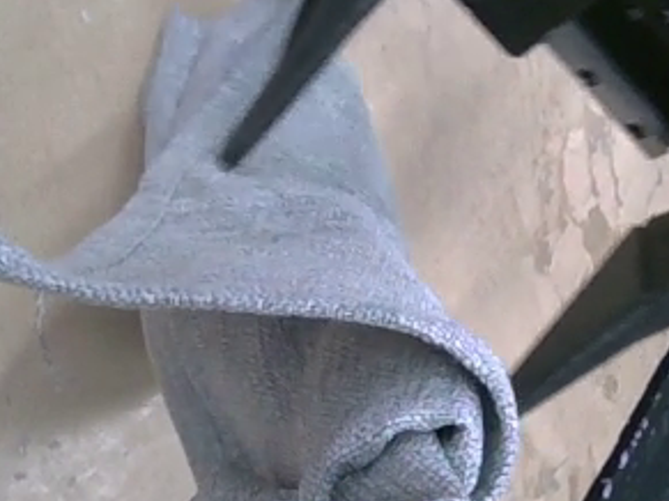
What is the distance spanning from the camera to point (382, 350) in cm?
14.4

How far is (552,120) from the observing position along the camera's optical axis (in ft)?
1.51

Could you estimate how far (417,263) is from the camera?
1.286ft

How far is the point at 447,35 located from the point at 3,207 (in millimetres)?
204

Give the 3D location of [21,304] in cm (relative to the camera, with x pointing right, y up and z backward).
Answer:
(-8.7, -1.6, -28.5)

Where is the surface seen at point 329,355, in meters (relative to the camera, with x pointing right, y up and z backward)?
(0.000, -0.016, -0.152)

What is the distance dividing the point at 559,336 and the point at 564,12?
0.08m

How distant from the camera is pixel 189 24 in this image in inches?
13.06

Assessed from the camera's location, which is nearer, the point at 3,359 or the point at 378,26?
the point at 3,359

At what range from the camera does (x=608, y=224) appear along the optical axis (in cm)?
48.6

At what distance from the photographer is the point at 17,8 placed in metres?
0.29

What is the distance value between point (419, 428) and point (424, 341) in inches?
0.66

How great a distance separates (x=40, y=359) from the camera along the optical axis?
0.941 feet

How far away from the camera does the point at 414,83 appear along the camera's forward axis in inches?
15.75

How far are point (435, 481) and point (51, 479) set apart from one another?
0.19 meters

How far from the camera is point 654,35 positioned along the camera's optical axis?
0.845ft

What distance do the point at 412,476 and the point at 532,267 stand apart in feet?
1.09

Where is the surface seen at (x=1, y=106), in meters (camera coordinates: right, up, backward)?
(-0.092, 0.039, -0.289)

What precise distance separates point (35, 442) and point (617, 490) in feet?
0.97
